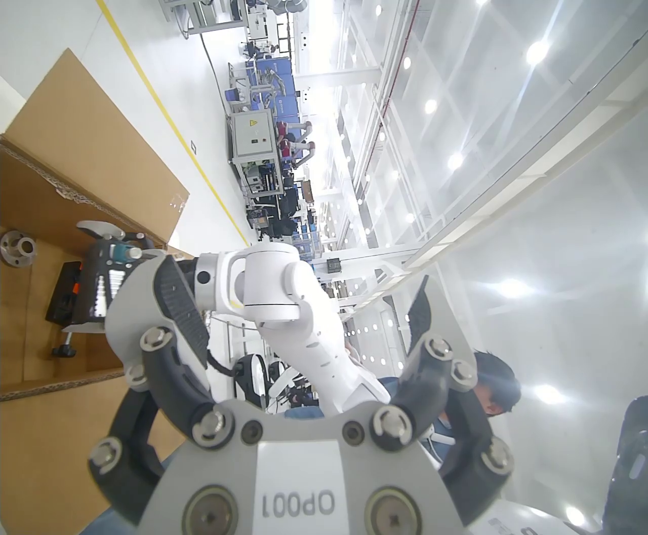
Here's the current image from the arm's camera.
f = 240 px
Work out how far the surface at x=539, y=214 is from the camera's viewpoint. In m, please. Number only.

2.7

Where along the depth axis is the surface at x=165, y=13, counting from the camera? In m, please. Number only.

1.8

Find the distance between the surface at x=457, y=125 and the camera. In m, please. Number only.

3.8

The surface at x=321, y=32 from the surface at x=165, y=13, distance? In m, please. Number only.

5.6

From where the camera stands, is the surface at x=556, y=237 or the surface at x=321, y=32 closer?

surface at x=556, y=237

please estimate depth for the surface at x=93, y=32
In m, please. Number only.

1.1

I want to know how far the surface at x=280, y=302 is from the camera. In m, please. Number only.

0.3

